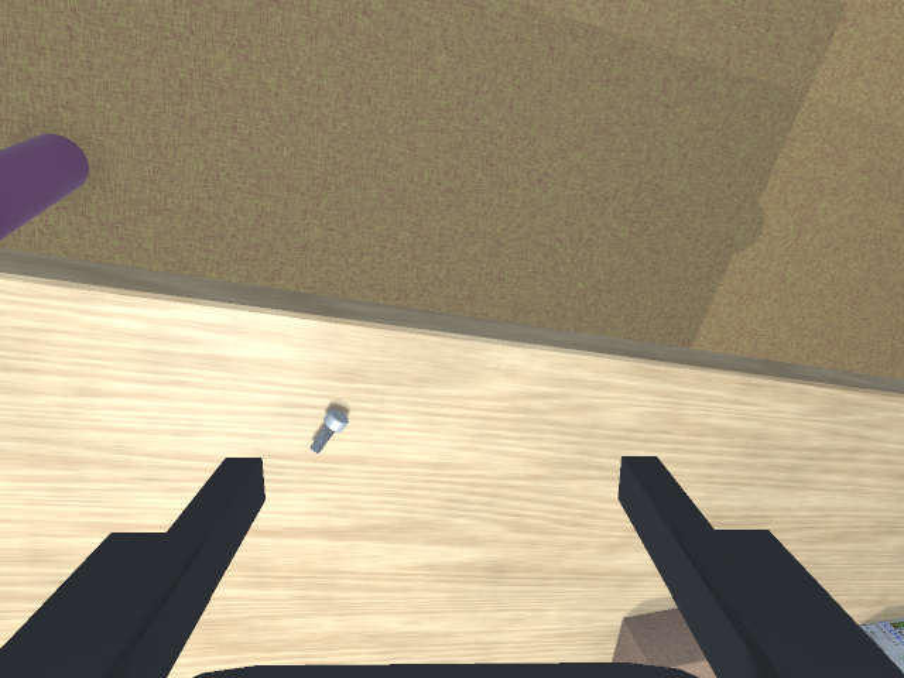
How do I get my jaws over to the surface at (158,503)? Need all three directions. Tell me briefly. Should be 146 millimeters to the left, 71 millimeters down and 107 millimeters forward.
My fingers vs the bolt seen at (332,425): how far apart, left to right? Tell me briefly. Something like 55 millimeters to the left.
the surface at (701,496) relative to the jaws, all three axes please
Tell me briefly. Shift 173 millimeters to the right, 115 millimeters down and 186 millimeters forward.
Should you shift left or right to be lined up with the surface at (856,465)? Tell me briefly. Easy: right.
